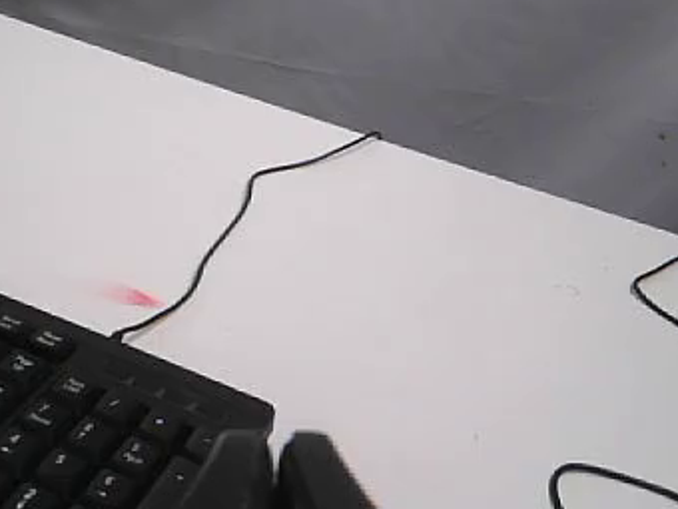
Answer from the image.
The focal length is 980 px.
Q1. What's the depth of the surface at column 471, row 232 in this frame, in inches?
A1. 24.2 inches

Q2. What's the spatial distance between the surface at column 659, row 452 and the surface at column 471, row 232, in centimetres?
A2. 19.6 centimetres

